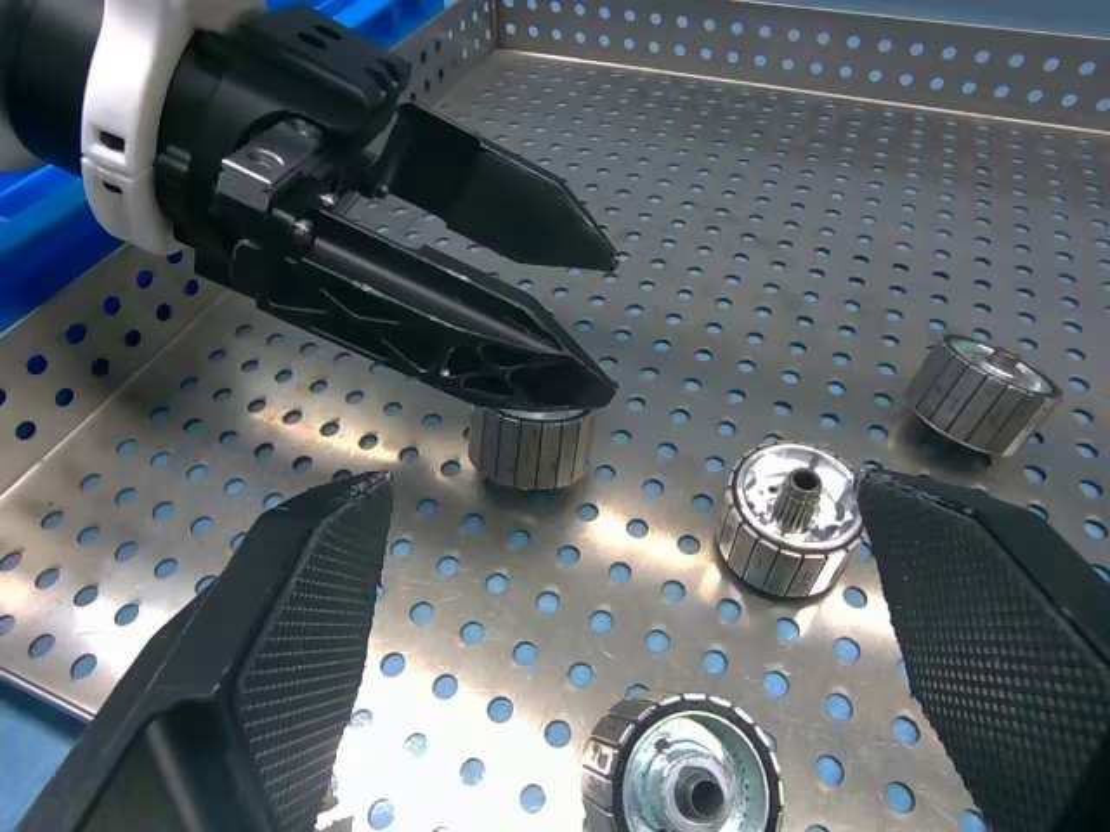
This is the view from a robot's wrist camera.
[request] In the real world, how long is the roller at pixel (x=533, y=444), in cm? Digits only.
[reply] 3.5
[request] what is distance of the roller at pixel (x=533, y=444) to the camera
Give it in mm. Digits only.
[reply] 193
